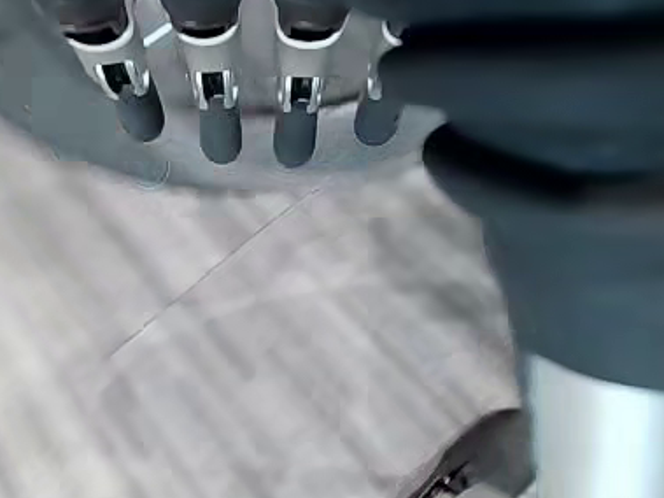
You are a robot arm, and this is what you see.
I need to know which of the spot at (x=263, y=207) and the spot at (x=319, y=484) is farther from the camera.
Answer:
The spot at (x=263, y=207).
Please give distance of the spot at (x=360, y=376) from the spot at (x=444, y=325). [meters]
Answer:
0.103 m.
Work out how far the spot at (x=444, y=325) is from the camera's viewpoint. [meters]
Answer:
0.591 m.
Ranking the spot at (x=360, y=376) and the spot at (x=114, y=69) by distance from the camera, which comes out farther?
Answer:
The spot at (x=360, y=376).
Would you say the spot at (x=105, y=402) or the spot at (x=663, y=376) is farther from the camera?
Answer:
The spot at (x=105, y=402).
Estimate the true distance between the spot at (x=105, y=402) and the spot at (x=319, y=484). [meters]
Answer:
0.242 m.
